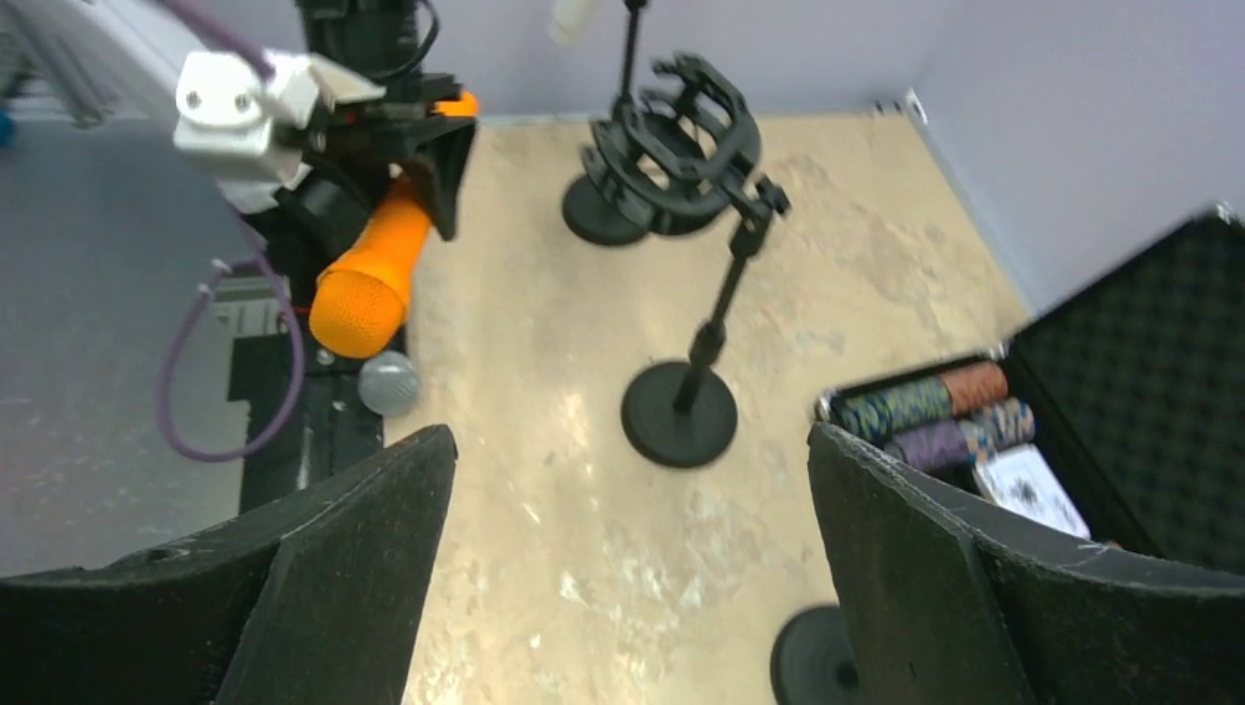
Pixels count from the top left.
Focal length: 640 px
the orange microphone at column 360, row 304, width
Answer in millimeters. about 41 millimeters
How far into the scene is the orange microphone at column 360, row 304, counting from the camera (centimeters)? about 32.2 centimeters
